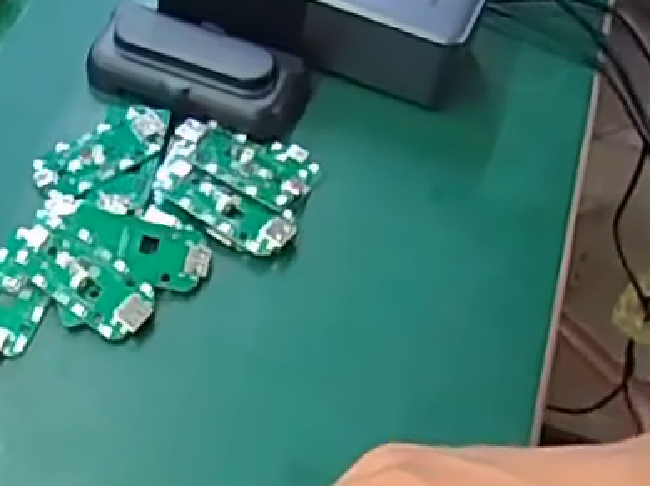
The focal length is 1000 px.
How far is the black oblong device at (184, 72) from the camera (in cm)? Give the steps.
Edges: (95, 41), (303, 110)
Physical span: about 10.8 cm
Span in pixels = sqrt((303 - 95)^2 + (110 - 41)^2) = 219 px
Depth = focal length * physical span / span in pixels = 1000 * 10.8 / 219 = 49.3 cm
